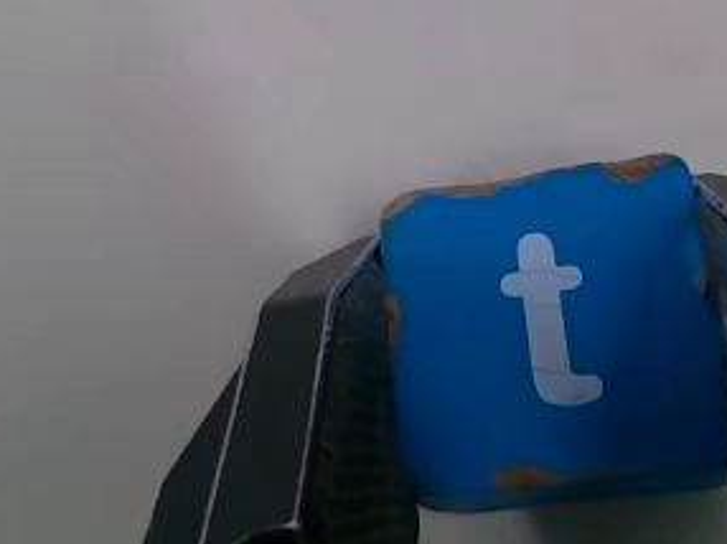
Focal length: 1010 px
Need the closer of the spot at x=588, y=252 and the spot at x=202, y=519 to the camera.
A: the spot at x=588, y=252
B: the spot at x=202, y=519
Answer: B
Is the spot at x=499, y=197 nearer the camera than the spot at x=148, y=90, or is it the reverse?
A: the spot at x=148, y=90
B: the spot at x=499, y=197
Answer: B
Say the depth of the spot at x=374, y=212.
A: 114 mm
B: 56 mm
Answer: A
